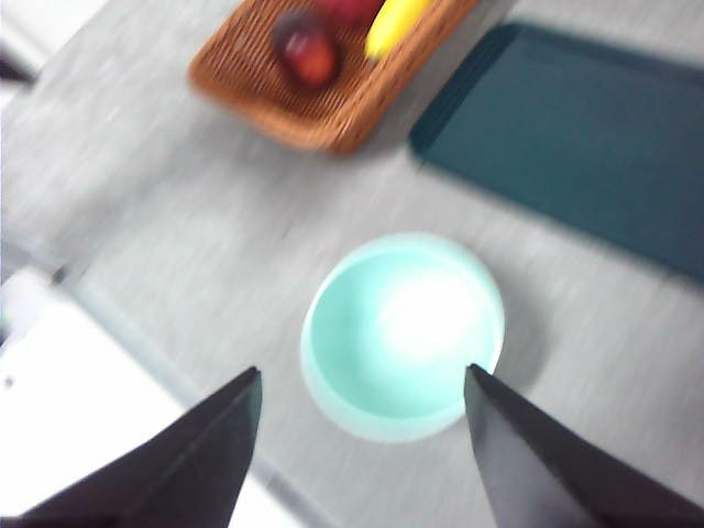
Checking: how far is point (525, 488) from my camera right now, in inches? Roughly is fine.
Approx. 3 in.

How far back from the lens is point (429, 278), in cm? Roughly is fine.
Approx. 34 cm.

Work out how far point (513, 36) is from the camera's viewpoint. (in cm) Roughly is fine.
Approx. 42 cm.

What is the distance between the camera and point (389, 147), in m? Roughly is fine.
Approx. 0.42 m.

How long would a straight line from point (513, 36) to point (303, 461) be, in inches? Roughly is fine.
Approx. 15 in.

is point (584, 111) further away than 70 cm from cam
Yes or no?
No.

